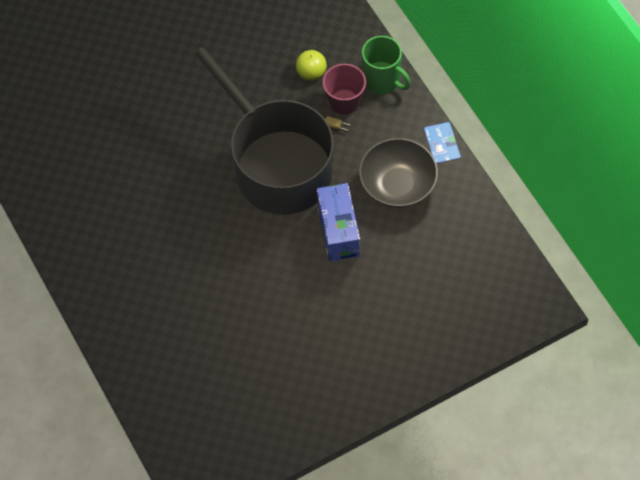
please estimate depth for the pot at <277, 150>
(Unit: feet) Tell me briefly.

About 12.0 ft from the camera.

From this vantage point, how far off is the box at <338, 222> (feet)? Tell me briefly.

Maybe 11.5 ft.

For this image, determine the depth of the cup at <344, 87>. (Unit: feet) Tell me briefly.

Approximately 12.2 ft.

am i right that the point at <310, 238> is further from camera than the point at <555, 214>

no

how far apart the card at <442, 142> and the box at <338, 222>
(Unit: feet) Tell me briefly.

Somewhere around 1.0 ft.

Say the depth of the card at <442, 142>. (Unit: feet) Tell me briefly.

12.0 ft.

